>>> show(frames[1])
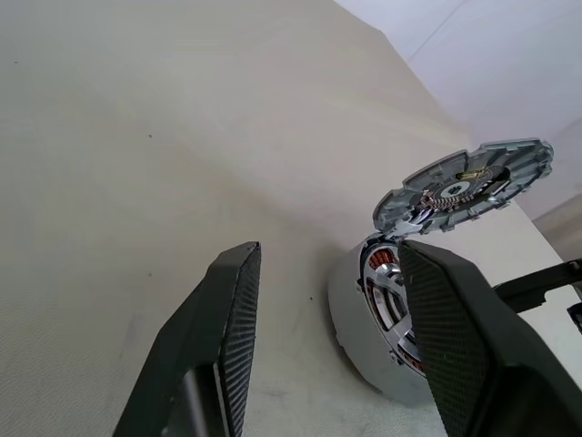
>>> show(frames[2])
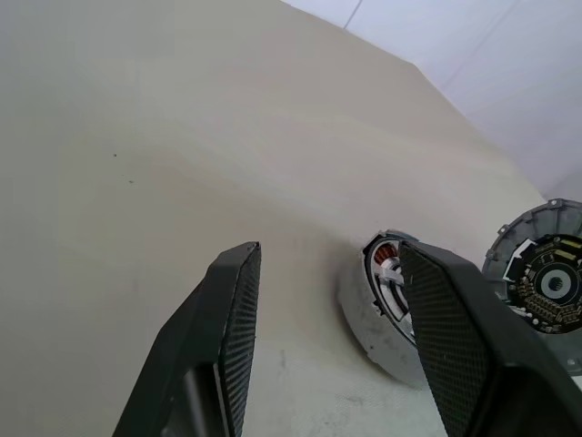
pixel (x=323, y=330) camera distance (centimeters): 19
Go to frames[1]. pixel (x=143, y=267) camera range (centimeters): 14
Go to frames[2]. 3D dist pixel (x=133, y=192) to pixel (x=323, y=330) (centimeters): 12
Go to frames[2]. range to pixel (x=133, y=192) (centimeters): 18
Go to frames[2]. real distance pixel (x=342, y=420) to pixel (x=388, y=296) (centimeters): 7
